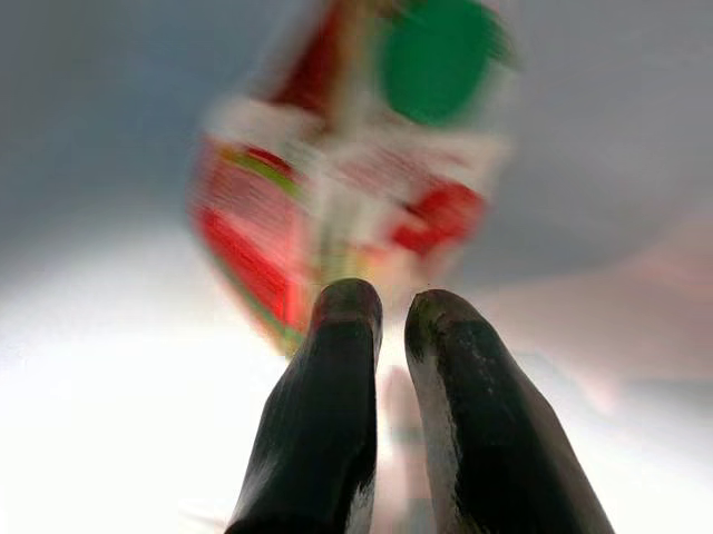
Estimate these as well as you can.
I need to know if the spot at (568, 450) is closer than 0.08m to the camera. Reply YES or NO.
YES
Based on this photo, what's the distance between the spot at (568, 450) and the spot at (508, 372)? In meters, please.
Approximately 0.013m.
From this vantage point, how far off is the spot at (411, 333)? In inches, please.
Depth: 3.6in.
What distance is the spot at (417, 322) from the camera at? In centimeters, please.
Approximately 8.8cm.
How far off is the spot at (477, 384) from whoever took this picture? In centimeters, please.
6.4cm.
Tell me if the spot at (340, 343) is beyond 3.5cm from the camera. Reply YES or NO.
YES
